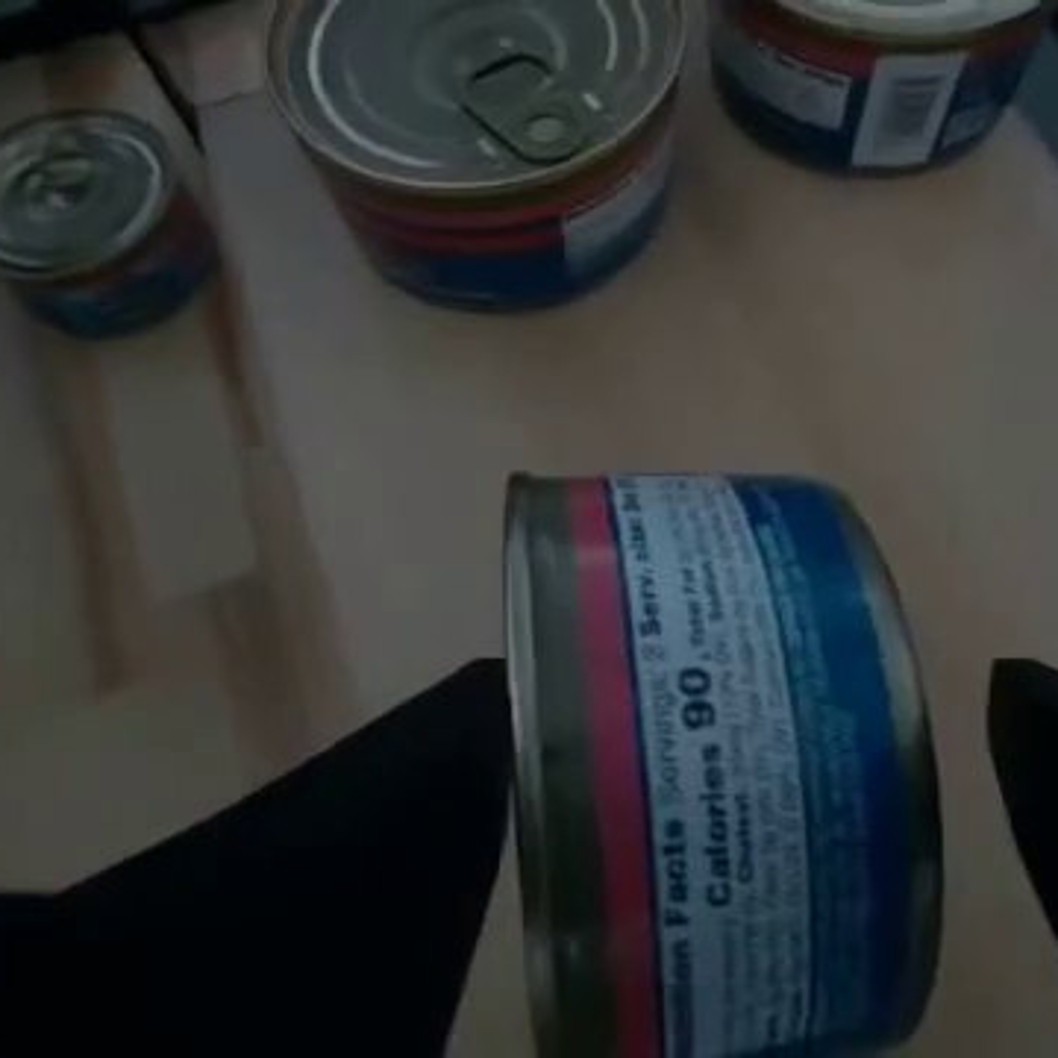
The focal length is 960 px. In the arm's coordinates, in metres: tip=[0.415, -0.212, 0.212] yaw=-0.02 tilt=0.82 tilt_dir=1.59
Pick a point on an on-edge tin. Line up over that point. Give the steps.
On-edge tin: pixel (718, 747)
Going straight down, the gripper lands at: (763, 695)
Gap right in the picture ≈ -0.005 m
Gap up in the picture ≈ -0.008 m
Picture right, in the arm's axes = (cos(yaw), sin(yaw)) = (cos(-0.02), sin(-0.02)) = (1.000, -0.020)
Picture up, in the arm's axes = (-sin(yaw), cos(yaw)) = (0.020, 1.000)
Move = gap right × picture right + gap up × picture up = -0.005 × (1.000, -0.020) + (-0.008) × (0.020, 1.000) = (-0.005, -0.008) m
Target = tip + move = (0.415, -0.212) + (-0.005, -0.008) = (0.410, -0.220) m
Length of the move = √((-0.005)² + (-0.008)²) = 0.009 m
Already lined up (within 0.02 m)? 0.009 < 0.02, so yes
